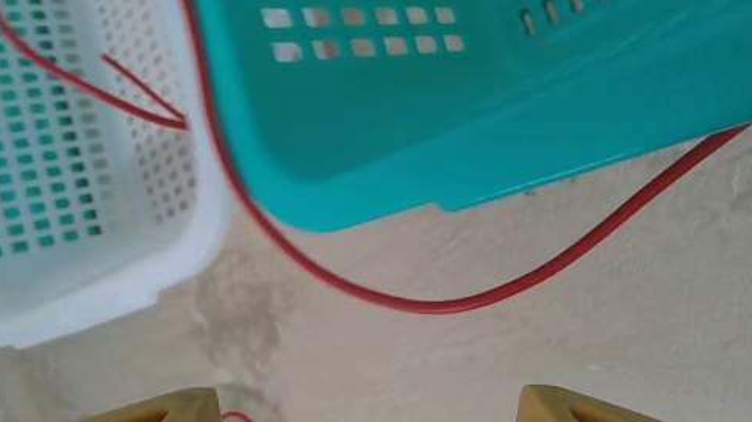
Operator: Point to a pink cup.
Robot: can't see any pink cup
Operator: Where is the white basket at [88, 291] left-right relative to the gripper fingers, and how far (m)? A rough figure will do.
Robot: left: 0.11 meters
